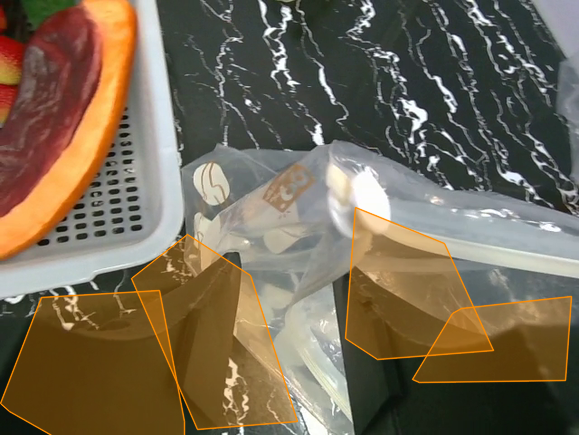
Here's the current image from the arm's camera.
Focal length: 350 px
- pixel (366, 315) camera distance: 8.6cm
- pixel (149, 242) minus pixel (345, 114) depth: -16.9cm
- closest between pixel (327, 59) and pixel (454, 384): pixel (454, 384)
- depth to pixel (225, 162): 36.3cm
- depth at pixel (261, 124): 37.9cm
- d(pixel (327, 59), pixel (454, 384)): 42.3cm
